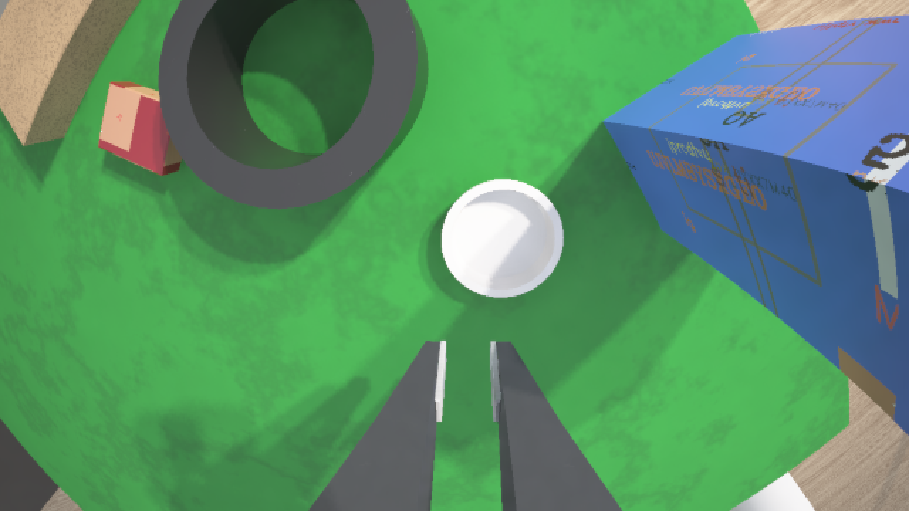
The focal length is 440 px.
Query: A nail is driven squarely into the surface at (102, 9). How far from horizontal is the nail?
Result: approximately 0°
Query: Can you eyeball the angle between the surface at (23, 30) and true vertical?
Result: approximately 90°
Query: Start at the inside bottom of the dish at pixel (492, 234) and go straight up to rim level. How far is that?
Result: approximately 1.0 centimeters
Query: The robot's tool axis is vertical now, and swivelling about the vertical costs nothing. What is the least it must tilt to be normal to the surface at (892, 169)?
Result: approximately 90°
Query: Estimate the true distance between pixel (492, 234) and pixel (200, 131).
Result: approximately 13.5 centimeters
